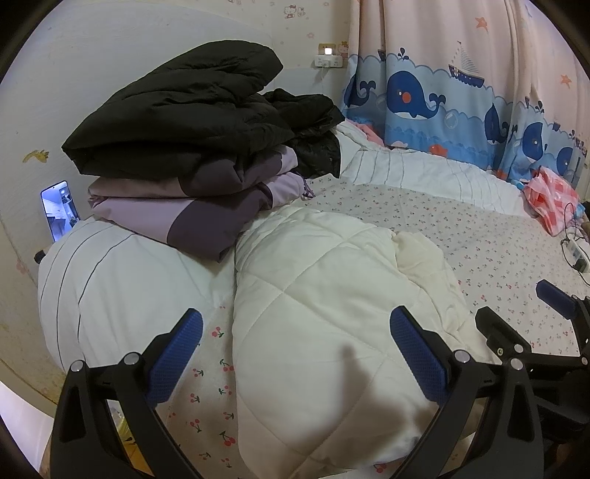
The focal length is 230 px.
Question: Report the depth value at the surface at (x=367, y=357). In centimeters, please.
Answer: 13.2 cm

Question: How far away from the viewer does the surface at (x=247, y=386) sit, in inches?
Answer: 5.2 in

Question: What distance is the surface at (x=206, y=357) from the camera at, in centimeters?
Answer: 21.3 cm

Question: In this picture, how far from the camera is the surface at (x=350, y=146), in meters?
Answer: 0.781 m

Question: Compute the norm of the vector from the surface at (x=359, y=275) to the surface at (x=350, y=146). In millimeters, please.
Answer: 734 mm

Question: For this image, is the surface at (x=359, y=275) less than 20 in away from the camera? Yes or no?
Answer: yes

